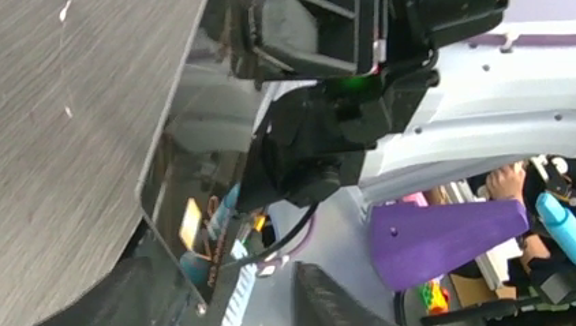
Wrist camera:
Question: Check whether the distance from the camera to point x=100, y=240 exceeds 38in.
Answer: Nope.

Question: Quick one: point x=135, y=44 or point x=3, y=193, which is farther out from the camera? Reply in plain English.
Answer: It would be point x=135, y=44.

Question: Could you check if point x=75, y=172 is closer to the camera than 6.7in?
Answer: Nope.

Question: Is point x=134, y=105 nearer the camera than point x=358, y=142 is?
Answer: Nope.

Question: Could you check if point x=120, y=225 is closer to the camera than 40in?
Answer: Yep.

